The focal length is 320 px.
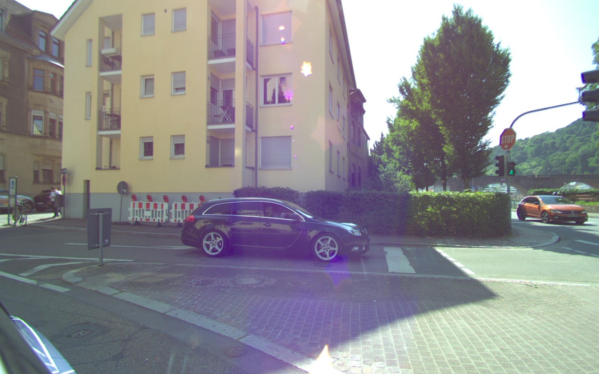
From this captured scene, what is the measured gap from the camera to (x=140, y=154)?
14495 mm

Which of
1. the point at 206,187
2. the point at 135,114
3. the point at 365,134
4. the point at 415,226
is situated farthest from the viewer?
the point at 365,134

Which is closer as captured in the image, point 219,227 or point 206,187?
point 219,227

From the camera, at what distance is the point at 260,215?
7772 millimetres

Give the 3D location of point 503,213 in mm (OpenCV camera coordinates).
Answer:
(7218, 926, 11448)

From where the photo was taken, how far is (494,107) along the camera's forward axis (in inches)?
607

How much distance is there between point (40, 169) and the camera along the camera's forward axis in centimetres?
2499

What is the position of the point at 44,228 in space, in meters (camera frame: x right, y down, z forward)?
(-10.70, 1.68, 13.31)

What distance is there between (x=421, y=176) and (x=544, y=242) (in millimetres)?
15791

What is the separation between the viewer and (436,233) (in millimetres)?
11546

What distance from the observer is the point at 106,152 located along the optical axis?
647 inches

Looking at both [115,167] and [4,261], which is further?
[115,167]

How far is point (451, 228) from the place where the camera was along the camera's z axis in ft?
38.0

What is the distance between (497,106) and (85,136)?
20813 mm

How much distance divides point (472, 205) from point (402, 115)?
41.3ft

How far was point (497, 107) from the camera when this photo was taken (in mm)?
15349

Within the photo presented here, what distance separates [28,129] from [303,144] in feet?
75.8

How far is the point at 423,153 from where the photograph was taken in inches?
891

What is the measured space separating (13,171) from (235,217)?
24650 millimetres

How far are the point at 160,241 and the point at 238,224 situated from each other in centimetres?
452

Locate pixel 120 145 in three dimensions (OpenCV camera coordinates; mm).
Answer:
(-9159, -2080, 16283)

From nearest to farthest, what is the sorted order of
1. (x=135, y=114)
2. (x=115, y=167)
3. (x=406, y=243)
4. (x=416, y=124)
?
(x=406, y=243)
(x=135, y=114)
(x=115, y=167)
(x=416, y=124)
